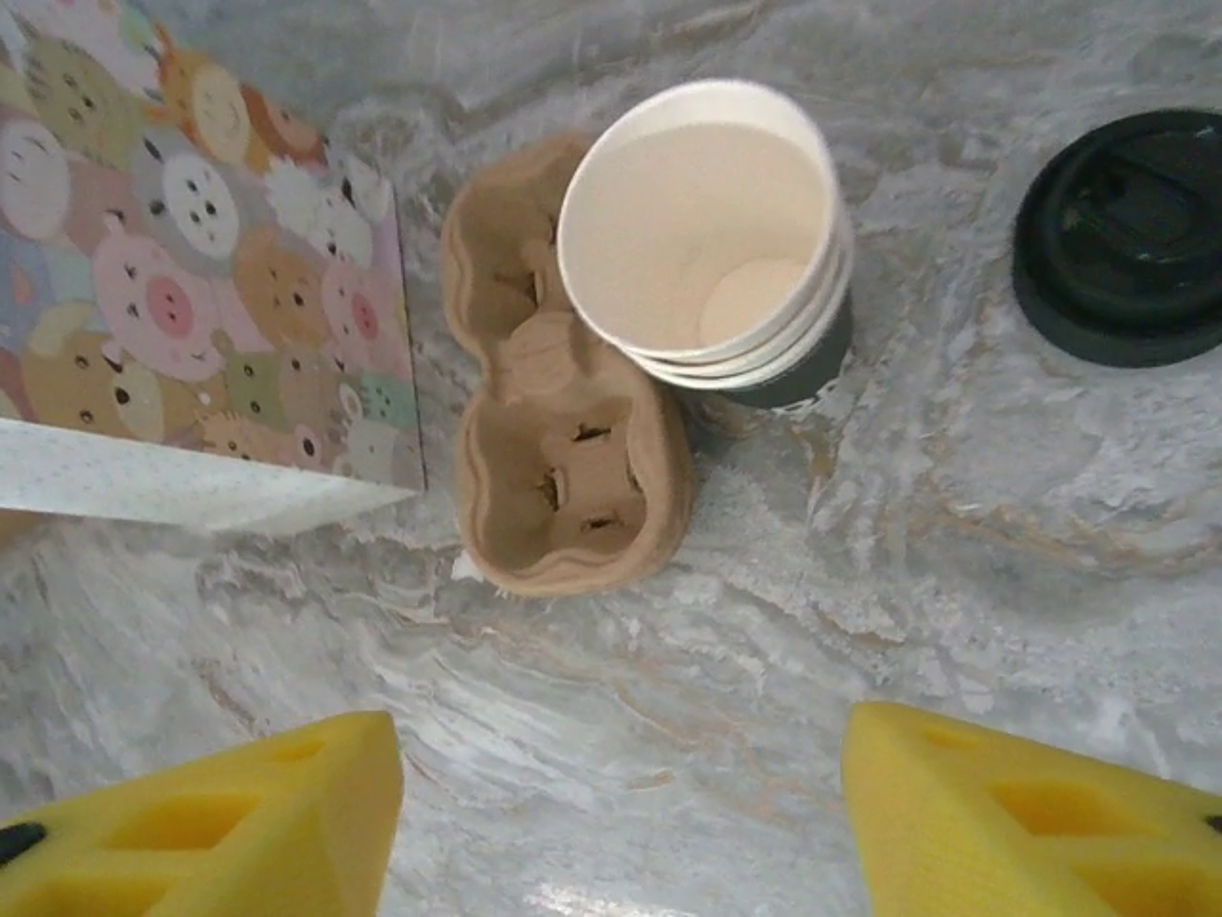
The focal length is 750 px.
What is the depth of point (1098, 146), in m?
0.270
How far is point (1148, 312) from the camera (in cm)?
26.4
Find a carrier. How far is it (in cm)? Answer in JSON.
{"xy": [564, 459], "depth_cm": 37.2}
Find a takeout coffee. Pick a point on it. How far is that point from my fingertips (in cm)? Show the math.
Where the fingertips would meet: pixel (622, 741), depth ≈ 9.3 cm
Takeout coffee: pixel (699, 211), depth ≈ 27.1 cm
Forward = object depth − fingertip depth = 27.1 − 9.3 = 17.8 cm
Right of the fingertips ≈ 3.0 cm
Down from the fingertips ≈ -12.6 cm
Distance = √(forward² + right² + down²) = √(17.8² + 3.0² + (-12.6)²) = 22.0 cm
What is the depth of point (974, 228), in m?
0.326
